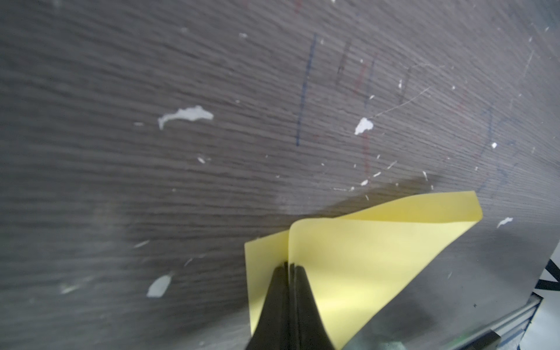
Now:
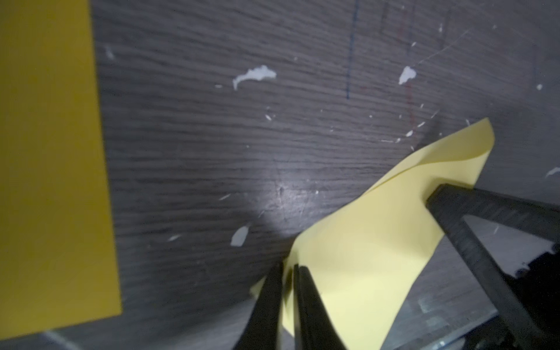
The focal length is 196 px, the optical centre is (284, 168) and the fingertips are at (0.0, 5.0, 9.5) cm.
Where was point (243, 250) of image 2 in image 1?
[161, 302]
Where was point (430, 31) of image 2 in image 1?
[389, 86]
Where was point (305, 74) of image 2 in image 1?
[249, 118]
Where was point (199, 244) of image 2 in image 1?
[105, 296]
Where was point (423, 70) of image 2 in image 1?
[380, 122]
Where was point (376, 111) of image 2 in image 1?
[329, 160]
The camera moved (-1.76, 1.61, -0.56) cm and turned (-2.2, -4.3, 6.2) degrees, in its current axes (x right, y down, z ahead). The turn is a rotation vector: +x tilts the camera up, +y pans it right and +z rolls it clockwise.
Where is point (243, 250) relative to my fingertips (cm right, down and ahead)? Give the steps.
Same point in image 1: (161, 302)
Lens distortion: small
With the camera's turn undone = (161, 302) rotated by (2.2, 4.3, -6.2) degrees = (197, 297)
Disparity in y = 297 - 250 = 47 px
Pixels from centre = 297 - 168 = 129 px
Depth = (focal length * move down - pixels from centre * move ahead) / disparity = (196 * 1.61 - 129 * (-0.56)) / 47 = (315.56 - (-72.24)) / 47 = 387.8 / 47 = 8.3 cm
Right of the camera ≈ -1.8 cm
Down from the camera ≈ 3.3 cm
Offset = (right, down, depth) - fingertips = (-1.8, 3.3, 8.3) - (0.0, 5.0, 9.5) = (-1.8, -1.7, -1.2) cm
Would the fingertips close on that exact spot? no
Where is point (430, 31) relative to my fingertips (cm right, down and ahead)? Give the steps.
Same point in image 1: (389, 86)
Lens distortion: small
With the camera's turn undone = (389, 86) rotated by (2.2, 4.3, -6.2) degrees = (400, 61)
Disparity in x = 400 - 430 = -30 px
Pixels from centre = 400 - 284 = 116 px
Depth = (focal length * move right - pixels from centre * move ahead) / disparity = (196 * (-1.76) - 116 * (-0.56)) / (-30) = (-344.96 - (-64.96)) / (-30) = -280 / (-30) = 9.3 cm
Right of the camera ≈ 6.9 cm
Down from the camera ≈ -6.1 cm
Offset = (right, down, depth) - fingertips = (6.9, -6.1, 9.3) - (0.0, 5.0, 9.5) = (6.9, -11.1, -0.2) cm
Would the fingertips close on that exact spot? no
